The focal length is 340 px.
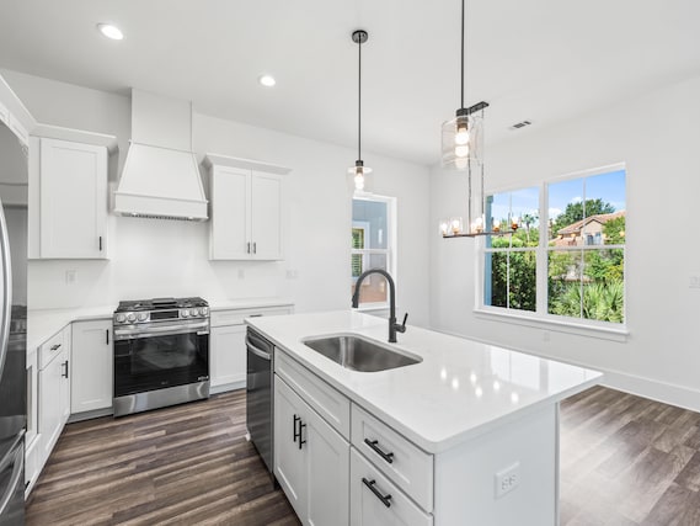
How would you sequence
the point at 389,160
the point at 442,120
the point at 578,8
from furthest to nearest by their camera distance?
the point at 389,160 → the point at 442,120 → the point at 578,8

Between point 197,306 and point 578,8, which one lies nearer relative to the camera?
point 578,8

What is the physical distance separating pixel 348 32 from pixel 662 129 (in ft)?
10.4

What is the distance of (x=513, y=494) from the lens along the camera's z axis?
115 cm

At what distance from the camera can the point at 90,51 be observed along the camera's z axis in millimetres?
2665

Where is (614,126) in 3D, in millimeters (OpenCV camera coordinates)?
(2814, -1454, 3676)

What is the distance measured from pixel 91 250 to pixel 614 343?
526cm

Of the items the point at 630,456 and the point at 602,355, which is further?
the point at 602,355

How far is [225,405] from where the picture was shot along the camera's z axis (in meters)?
3.16

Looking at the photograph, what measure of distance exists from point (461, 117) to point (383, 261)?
3.97 meters

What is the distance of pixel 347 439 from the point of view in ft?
4.14

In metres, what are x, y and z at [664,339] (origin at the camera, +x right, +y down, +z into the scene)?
(3.04, 0.74, 3.35)

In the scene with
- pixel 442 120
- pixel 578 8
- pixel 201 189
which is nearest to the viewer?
pixel 578 8

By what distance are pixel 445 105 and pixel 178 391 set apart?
153 inches

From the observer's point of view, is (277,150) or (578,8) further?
(277,150)

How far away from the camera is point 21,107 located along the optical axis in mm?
2334

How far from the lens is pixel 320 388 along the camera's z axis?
4.80 feet

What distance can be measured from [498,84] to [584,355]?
309 centimetres

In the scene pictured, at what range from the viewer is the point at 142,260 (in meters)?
3.48

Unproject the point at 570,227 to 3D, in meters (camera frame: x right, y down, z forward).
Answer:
(2.68, -0.43, 4.20)

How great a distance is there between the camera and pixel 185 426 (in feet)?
9.04

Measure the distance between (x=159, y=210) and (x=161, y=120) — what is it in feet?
3.11

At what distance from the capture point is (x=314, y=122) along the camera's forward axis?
408 cm
